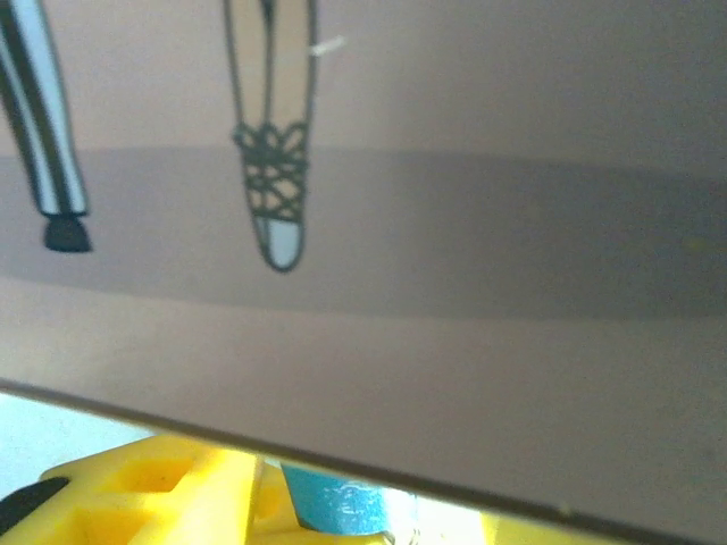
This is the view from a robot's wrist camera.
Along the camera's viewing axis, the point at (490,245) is 3.0 centimetres out.
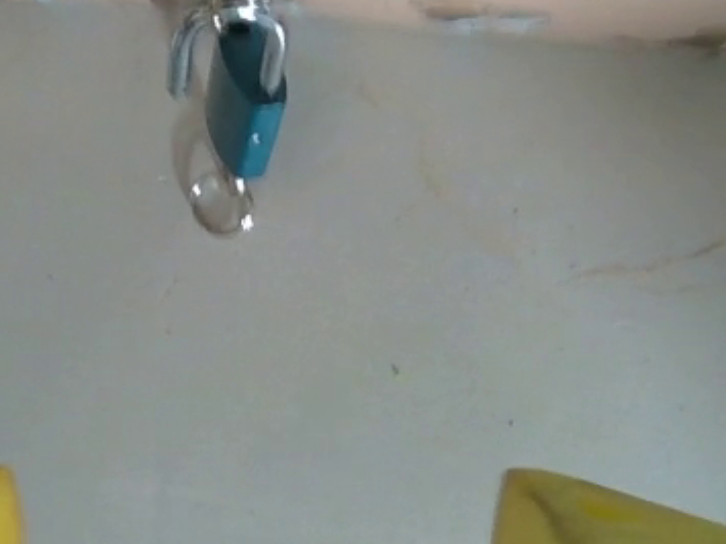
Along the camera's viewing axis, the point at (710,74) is 17.4 centimetres out.
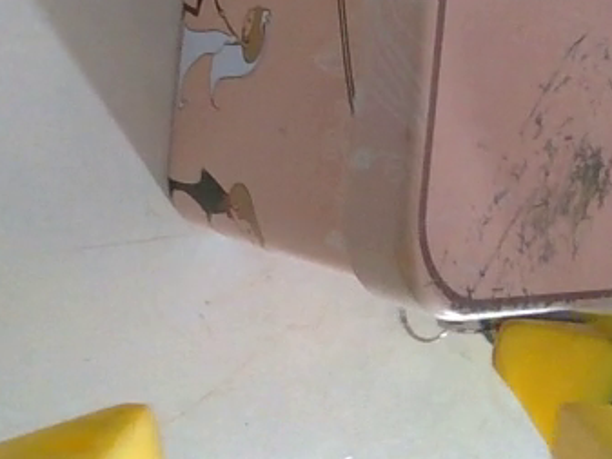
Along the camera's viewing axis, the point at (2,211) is 14.8 centimetres out.
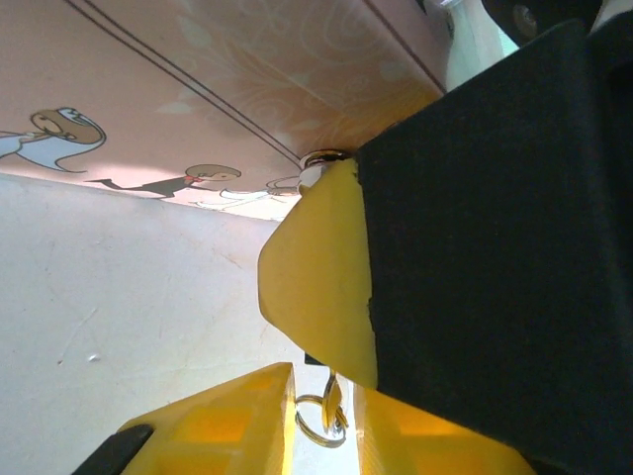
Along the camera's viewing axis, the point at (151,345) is 10.6 centimetres out.
